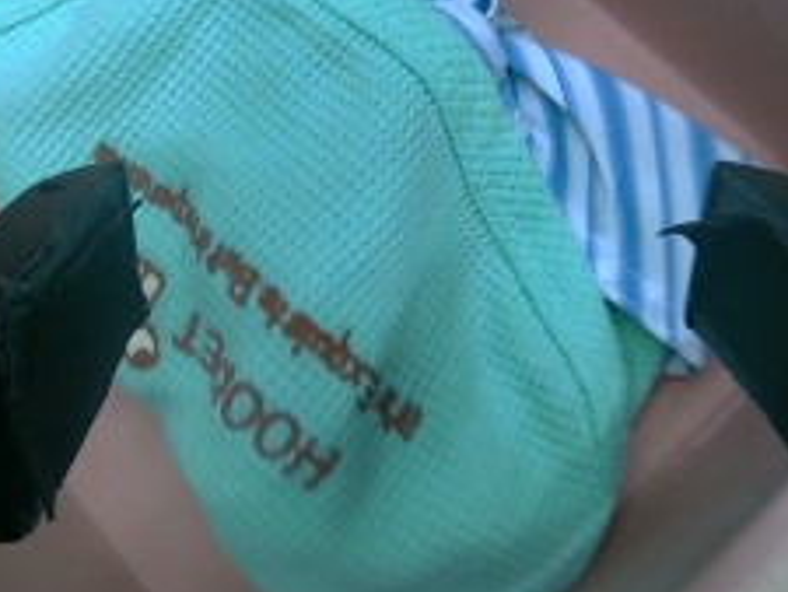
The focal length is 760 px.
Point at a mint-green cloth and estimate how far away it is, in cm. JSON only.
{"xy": [390, 369], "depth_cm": 14.6}
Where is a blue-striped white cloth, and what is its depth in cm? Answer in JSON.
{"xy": [625, 155], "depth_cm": 16.9}
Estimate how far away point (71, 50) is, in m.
0.160
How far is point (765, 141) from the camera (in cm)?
18.4
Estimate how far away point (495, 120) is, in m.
0.156
